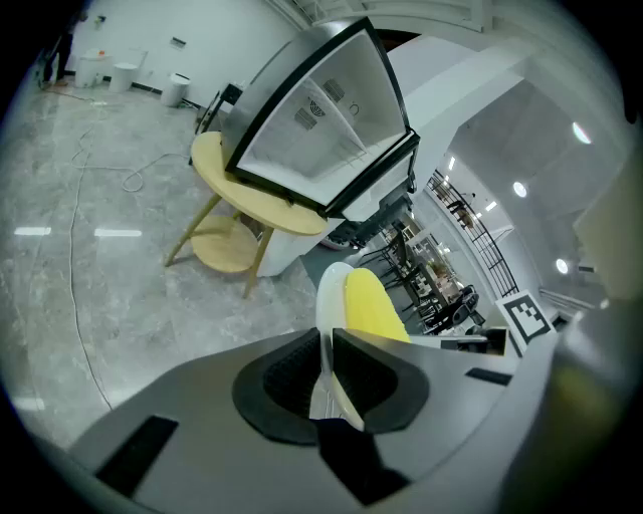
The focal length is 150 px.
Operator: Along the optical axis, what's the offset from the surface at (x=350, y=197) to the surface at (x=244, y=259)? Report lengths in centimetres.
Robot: About 16.3 centimeters
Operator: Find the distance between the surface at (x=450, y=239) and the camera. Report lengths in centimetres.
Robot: About 418.7 centimeters
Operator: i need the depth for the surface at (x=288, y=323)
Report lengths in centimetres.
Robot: About 102.4 centimeters
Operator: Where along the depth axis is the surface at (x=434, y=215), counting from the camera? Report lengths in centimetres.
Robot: About 438.4 centimeters
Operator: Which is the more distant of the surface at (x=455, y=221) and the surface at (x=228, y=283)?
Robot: The surface at (x=455, y=221)
